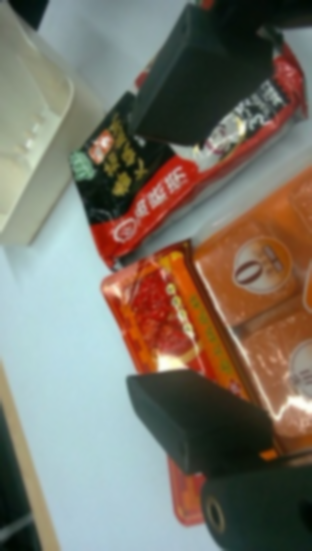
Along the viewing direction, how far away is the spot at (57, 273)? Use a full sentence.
From the lens, the spot at (57, 273) is about 13.6 inches away.

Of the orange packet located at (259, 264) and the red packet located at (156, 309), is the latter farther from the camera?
Yes

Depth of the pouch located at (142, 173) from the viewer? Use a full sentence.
From the lens, the pouch located at (142, 173) is about 9.6 inches away.

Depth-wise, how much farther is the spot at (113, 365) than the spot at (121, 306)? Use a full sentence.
The spot at (113, 365) is more remote from the camera than the spot at (121, 306) by 1.4 inches.

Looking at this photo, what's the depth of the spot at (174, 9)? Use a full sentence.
The camera is separated from the spot at (174, 9) by 10.4 inches.

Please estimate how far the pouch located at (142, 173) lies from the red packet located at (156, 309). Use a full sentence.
The distance from the pouch located at (142, 173) to the red packet located at (156, 309) is 4.6 inches.

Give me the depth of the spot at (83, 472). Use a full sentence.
By my estimate, the spot at (83, 472) is 11.4 inches from the camera.

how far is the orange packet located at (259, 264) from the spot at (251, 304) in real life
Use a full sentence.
The orange packet located at (259, 264) lies at a distance from the spot at (251, 304) of about 1.0 inches.

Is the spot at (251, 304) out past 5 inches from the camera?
Yes

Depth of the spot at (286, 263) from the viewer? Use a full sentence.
The spot at (286, 263) appears at a camera distance of 6.6 inches.

